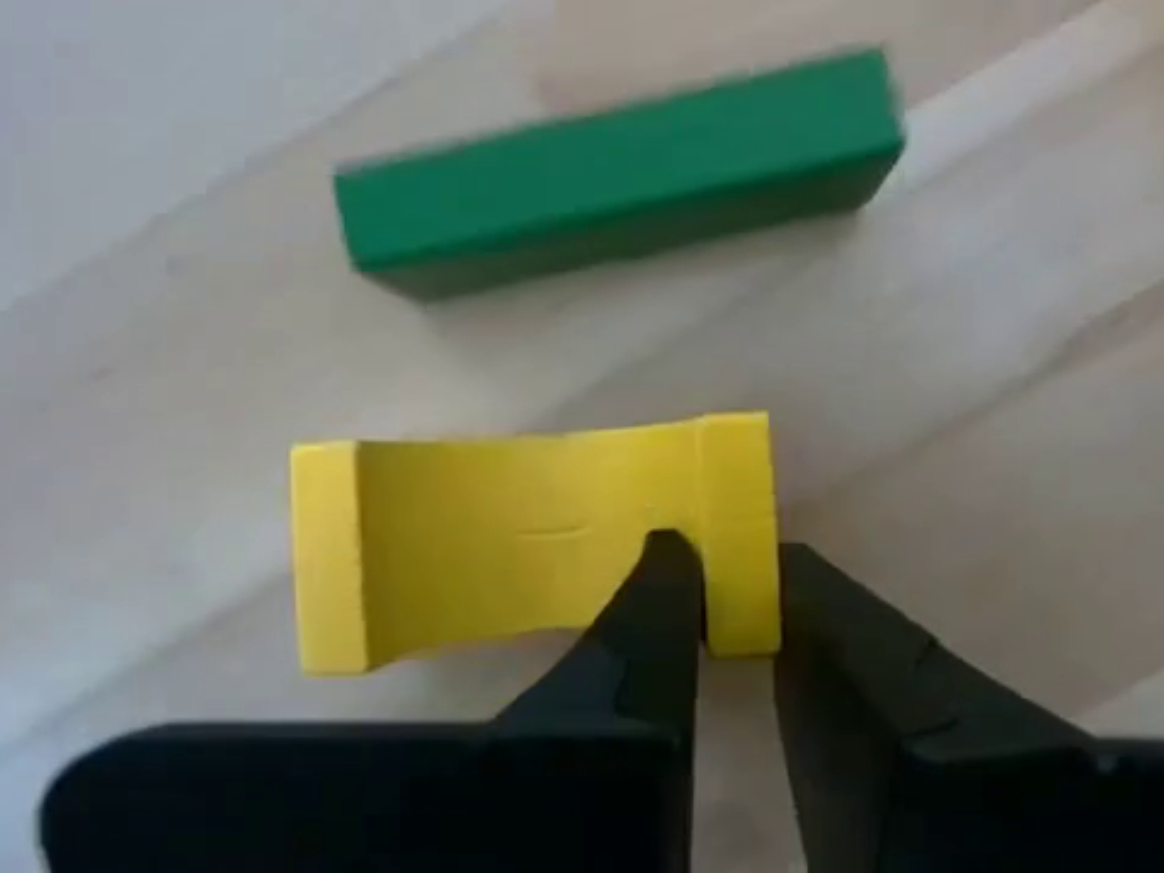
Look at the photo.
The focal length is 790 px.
Operator: how long is the thing, the green bar
(A) 26 mm
(B) 43 mm
(C) 16 mm
(D) 71 mm
Robot: D
Operator: Let me know the depth of the yellow arch block.
(A) 108 mm
(B) 60 mm
Robot: A
